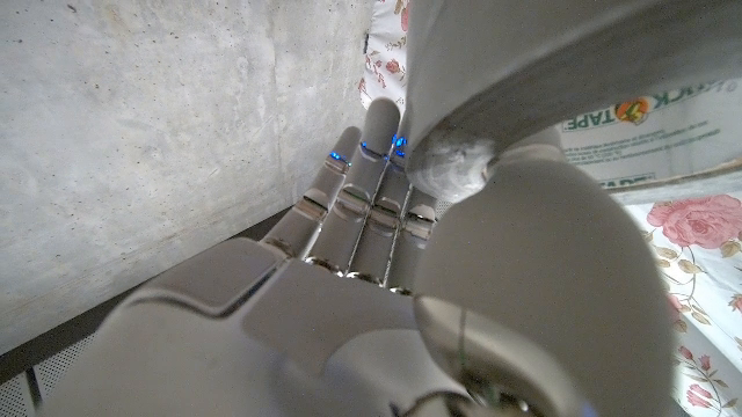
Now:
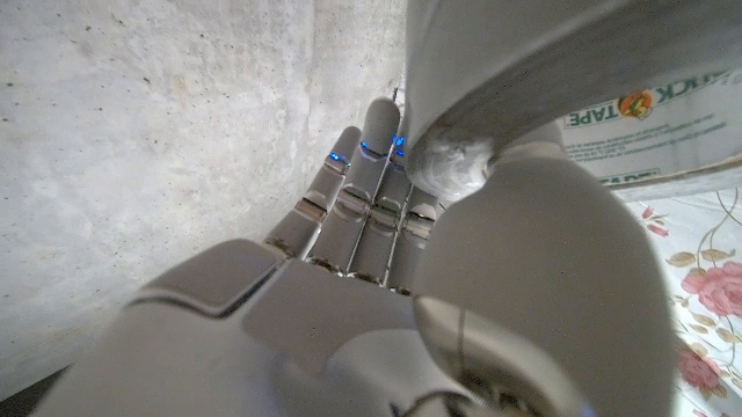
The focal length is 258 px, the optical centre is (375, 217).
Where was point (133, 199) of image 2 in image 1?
[82, 154]
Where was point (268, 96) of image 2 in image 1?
[225, 40]
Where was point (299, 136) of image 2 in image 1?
[267, 90]
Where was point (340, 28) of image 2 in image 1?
out of view
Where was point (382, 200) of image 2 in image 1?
moved
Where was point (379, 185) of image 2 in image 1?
moved
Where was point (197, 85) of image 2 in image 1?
[137, 19]
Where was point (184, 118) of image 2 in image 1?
[128, 60]
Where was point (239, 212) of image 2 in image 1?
[208, 175]
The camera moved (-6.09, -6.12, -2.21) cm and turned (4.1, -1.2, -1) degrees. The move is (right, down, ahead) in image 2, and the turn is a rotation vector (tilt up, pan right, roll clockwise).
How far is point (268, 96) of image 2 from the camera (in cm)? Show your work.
In image 1: (225, 40)
Lens distortion: small, but non-square pixels can throw off triangulation
Depth ≈ 67.2 cm
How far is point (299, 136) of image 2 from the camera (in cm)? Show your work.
In image 1: (267, 90)
Lens distortion: small, but non-square pixels can throw off triangulation
Depth ≈ 83.0 cm
